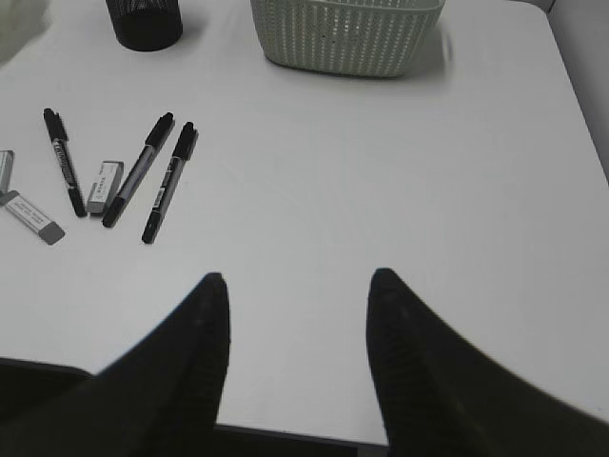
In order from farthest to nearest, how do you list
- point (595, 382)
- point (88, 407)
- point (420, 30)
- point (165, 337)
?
point (420, 30)
point (595, 382)
point (165, 337)
point (88, 407)

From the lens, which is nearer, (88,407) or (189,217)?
(88,407)

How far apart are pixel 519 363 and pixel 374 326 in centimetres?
27.1

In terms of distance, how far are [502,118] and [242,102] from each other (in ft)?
0.888

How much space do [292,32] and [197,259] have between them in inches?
10.05

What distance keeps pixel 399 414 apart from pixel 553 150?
44.2 centimetres

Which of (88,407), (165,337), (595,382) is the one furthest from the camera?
(595,382)

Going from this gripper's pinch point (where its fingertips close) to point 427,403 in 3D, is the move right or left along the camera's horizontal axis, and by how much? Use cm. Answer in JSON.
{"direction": "right", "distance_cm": 2.1}

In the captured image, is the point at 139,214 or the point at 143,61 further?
the point at 143,61

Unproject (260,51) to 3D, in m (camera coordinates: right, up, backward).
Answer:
(-0.053, 0.181, -0.534)

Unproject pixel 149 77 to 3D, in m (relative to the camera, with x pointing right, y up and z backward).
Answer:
(-0.166, 0.141, -0.497)

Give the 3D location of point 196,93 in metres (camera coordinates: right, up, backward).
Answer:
(-0.114, 0.122, -0.486)

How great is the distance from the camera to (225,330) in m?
0.110

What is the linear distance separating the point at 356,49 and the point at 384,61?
0.035 meters

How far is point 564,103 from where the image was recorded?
1.661 ft

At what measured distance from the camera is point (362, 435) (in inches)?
11.87

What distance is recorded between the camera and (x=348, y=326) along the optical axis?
1.128ft

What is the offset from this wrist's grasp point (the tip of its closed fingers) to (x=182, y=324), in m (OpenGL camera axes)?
(-0.023, 0.004, 0.031)

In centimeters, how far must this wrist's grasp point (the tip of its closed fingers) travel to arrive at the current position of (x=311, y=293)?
24.0

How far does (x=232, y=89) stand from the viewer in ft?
1.622

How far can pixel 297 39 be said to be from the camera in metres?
0.484

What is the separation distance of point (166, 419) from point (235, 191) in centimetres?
35.3

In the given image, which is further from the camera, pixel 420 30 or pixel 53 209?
pixel 420 30

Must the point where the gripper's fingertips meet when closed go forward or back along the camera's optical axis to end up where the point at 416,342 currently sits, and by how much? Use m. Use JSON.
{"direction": "back", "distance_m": 0.036}

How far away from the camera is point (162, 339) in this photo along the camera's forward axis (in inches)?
3.36

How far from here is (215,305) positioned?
0.100m

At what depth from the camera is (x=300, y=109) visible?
0.482 metres
